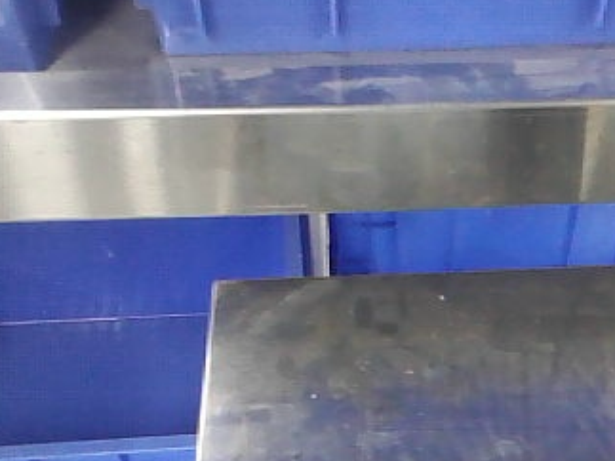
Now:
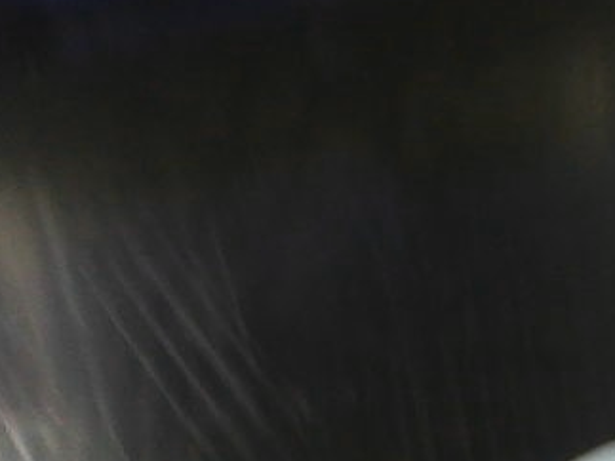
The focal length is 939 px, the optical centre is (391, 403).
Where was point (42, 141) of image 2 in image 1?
[534, 324]
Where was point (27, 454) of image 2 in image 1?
out of view
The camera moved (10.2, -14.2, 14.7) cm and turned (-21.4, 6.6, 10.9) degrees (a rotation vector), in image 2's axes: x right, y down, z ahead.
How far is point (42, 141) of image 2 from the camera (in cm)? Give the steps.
In image 1: (534, 324)
Lens distortion: small
Without the rotation = (534, 324) rotated by (21.4, -6.6, -10.9) degrees = (379, -73)
Parallax in x = 379 − 42 = 337 px
Pixels from centre = 379 − 391 = -12 px
Depth = (focal length × move right − pixels from centre × move ahead) / parallax = (939 × 10.2 − (-12) × 14.7) / 337 = (9577.8 − (-176.4)) / 337 = 9754.2 / 337 = 28.9 cm
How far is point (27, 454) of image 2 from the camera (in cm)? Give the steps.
In image 1: out of view, so can't triangulate
Depth by eye ≈ 26.5 cm
